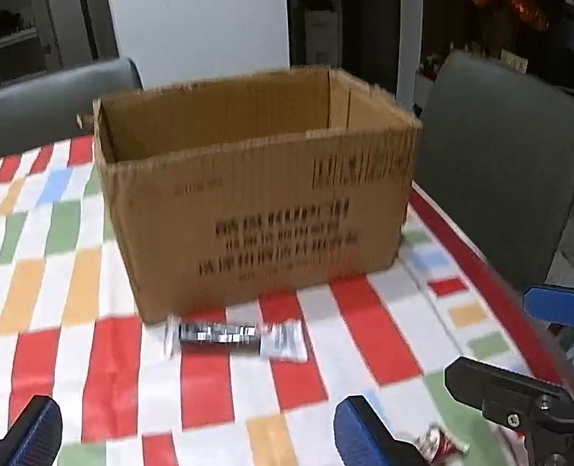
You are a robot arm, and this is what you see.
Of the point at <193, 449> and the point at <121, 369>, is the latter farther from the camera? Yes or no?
yes
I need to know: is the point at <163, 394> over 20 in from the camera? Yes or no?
no
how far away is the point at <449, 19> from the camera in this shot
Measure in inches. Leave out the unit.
86.5
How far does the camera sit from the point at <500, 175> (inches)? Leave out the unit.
27.8
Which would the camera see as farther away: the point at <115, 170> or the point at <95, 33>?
point at <95, 33>
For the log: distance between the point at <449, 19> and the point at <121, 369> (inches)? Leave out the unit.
105.7
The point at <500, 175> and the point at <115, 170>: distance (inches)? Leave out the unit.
27.8
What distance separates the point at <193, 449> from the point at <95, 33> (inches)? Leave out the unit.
53.1
